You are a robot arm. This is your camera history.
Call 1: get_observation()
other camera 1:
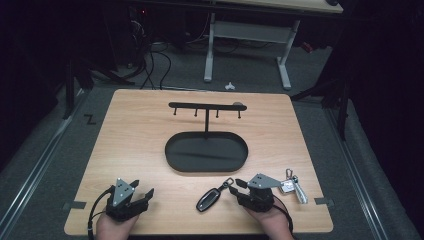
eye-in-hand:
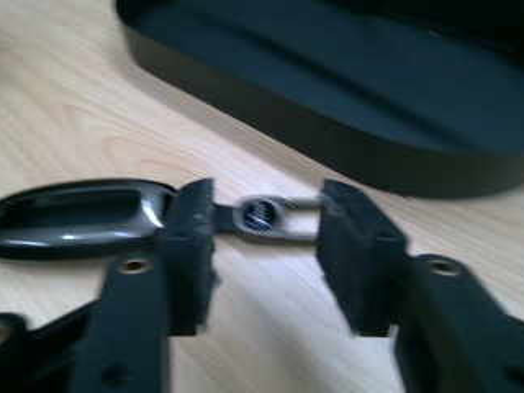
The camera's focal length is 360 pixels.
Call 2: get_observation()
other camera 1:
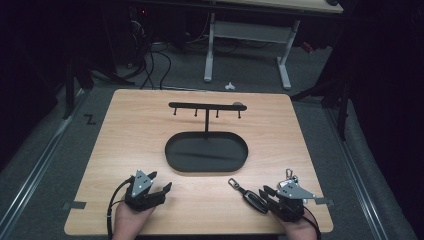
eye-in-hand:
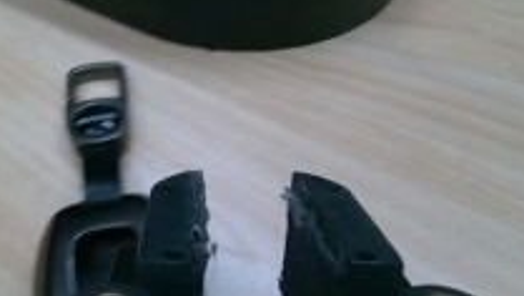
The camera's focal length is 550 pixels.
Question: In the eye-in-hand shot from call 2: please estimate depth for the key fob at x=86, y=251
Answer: Estimated at 12.6 centimeters.

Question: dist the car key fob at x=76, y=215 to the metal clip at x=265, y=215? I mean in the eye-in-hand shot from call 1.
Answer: About 8.1 centimeters, straight-line.

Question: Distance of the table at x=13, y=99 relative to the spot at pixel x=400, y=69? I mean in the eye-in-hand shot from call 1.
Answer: It's about 24.6 centimeters.

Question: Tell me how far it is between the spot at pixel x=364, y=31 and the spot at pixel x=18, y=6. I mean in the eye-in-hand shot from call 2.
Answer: Looks like 14.1 centimeters.

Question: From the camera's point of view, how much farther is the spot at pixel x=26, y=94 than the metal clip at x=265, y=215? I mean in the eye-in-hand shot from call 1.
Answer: Roughly 6.8 centimeters farther from the camera.

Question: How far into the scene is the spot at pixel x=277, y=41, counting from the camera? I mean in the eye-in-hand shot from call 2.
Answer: Roughly 21.0 centimeters from the viewpoint.

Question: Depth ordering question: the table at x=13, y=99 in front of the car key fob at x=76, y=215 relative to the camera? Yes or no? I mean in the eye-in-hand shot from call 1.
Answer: no

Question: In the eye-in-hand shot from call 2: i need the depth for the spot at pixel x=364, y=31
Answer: The camera is 22.5 centimeters from the spot at pixel x=364, y=31.

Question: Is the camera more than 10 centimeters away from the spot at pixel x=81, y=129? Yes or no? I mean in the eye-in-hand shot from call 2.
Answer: yes

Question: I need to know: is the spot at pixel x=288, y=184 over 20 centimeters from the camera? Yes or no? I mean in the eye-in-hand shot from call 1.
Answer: no

